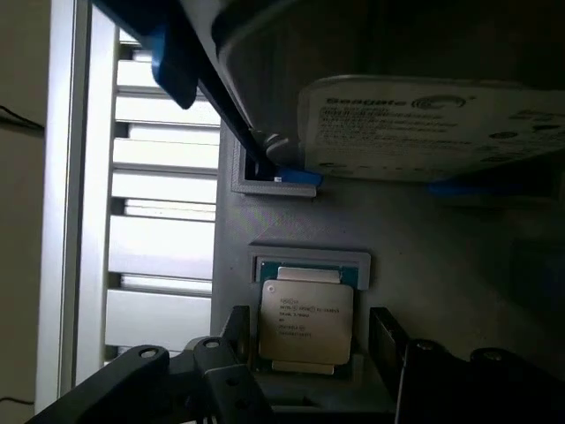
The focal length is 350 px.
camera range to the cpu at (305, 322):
15.4 cm
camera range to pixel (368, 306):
16.7 cm
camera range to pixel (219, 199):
16.9 cm
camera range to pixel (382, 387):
16.9 cm
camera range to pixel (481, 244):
16.3 cm
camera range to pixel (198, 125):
17.5 cm
